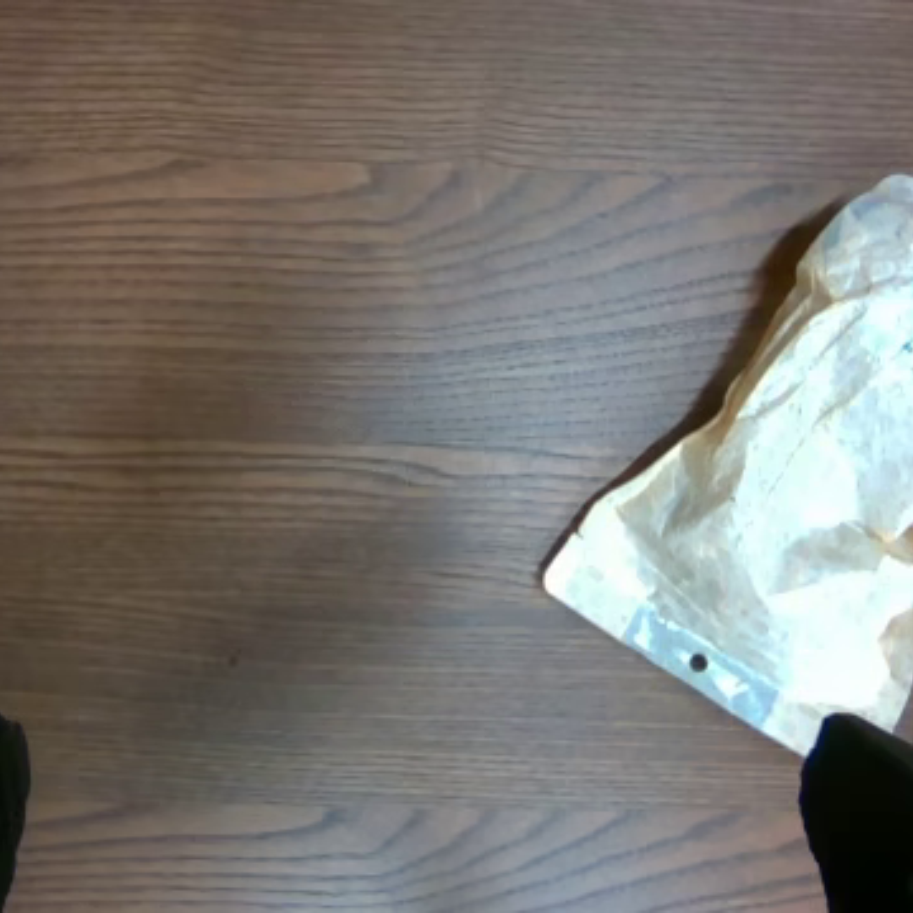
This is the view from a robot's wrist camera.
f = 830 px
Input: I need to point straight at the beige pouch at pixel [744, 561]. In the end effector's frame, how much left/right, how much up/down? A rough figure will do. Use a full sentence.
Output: The alignment correction needed for the beige pouch at pixel [744, 561] in gripper coordinates is 0.14 m right and 0.11 m down.
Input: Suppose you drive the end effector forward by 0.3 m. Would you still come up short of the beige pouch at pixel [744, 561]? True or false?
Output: false
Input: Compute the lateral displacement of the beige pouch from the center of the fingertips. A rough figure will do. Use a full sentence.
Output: The left/right displacement of the beige pouch relative to the tool tip is 0.14 m right.
